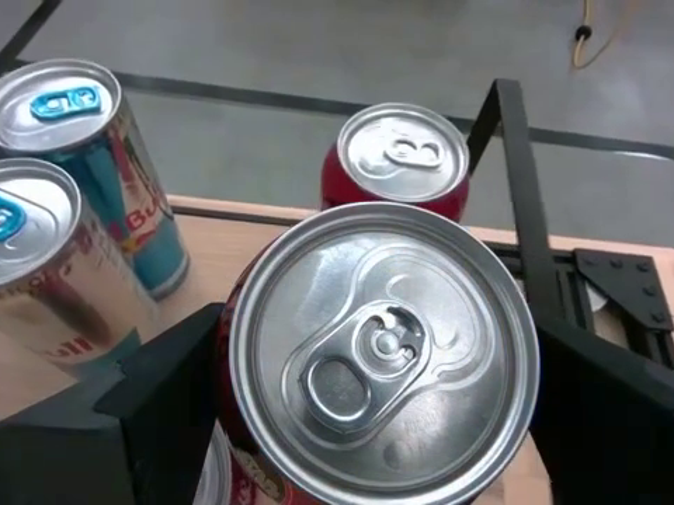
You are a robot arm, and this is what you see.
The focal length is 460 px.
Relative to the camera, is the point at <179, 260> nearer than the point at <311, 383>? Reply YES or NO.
NO.
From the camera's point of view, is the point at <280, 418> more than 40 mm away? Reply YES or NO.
YES.
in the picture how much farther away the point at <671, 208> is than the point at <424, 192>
From the camera, the point at <671, 208> is more distant than the point at <424, 192> by 1330 mm.
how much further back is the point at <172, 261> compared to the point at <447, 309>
The range offset of the point at <172, 261> beyond the point at <447, 309> is 179 mm.
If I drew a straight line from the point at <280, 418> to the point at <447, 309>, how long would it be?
The distance of the point at <280, 418> from the point at <447, 309> is about 35 mm.
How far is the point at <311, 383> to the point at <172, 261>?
The straight-line distance between the point at <311, 383> and the point at <172, 261> is 210 mm.
